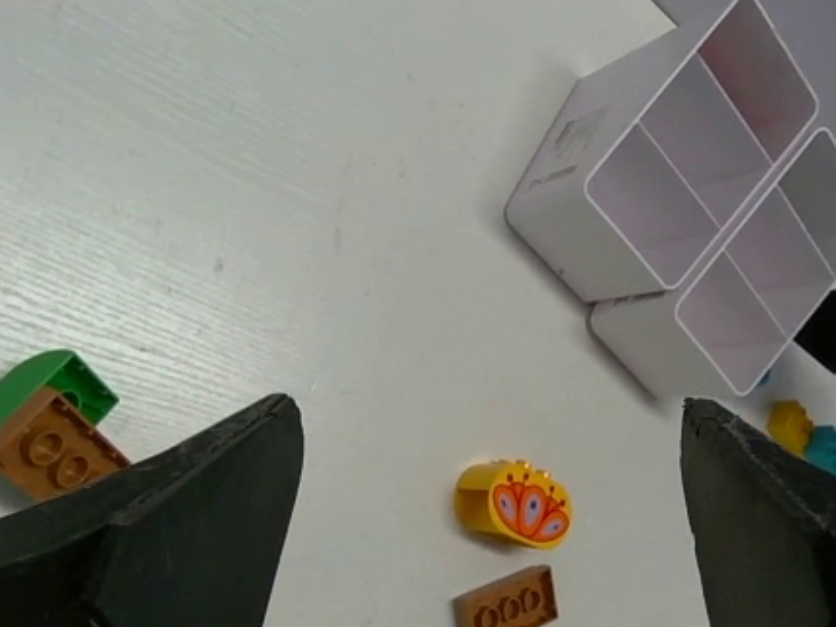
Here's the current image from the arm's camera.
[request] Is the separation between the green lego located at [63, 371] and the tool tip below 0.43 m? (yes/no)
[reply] Yes
